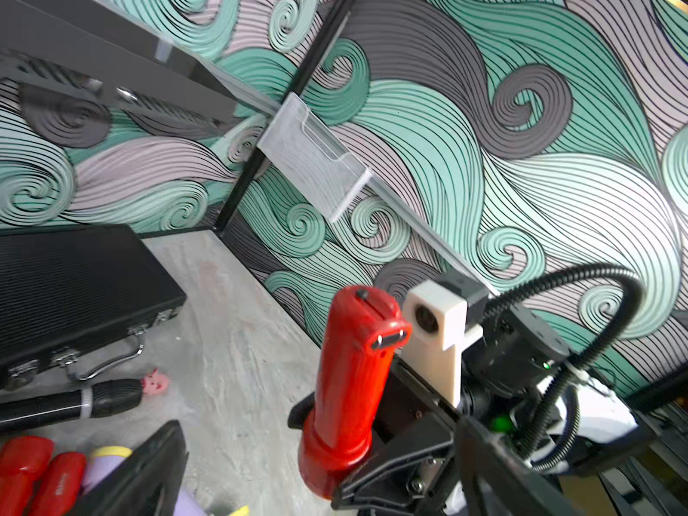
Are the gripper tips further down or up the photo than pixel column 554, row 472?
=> The gripper tips are further up in the photo.
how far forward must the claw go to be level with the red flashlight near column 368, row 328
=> Approx. 0.039 m.
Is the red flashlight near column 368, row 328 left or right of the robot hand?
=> Right, judging by the image.
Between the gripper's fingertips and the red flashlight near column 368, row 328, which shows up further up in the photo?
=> In the photo, the red flashlight near column 368, row 328 appears further up.
